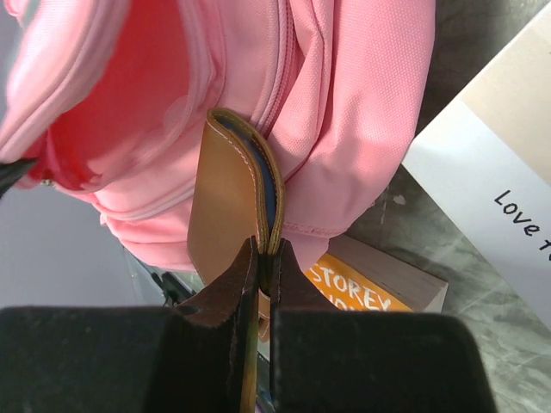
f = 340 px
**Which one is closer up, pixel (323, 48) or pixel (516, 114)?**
pixel (516, 114)

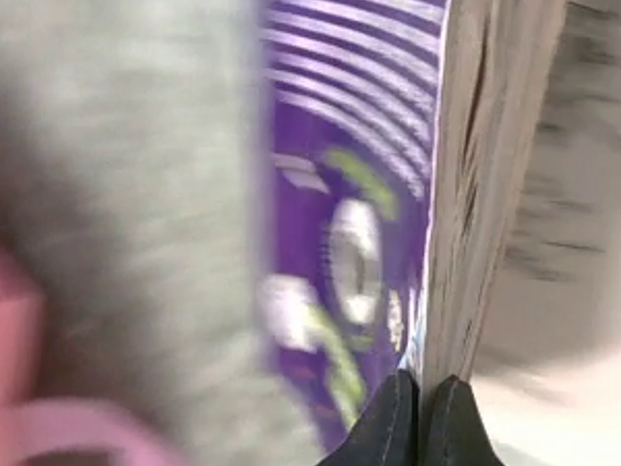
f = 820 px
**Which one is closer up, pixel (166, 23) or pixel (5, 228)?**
pixel (166, 23)

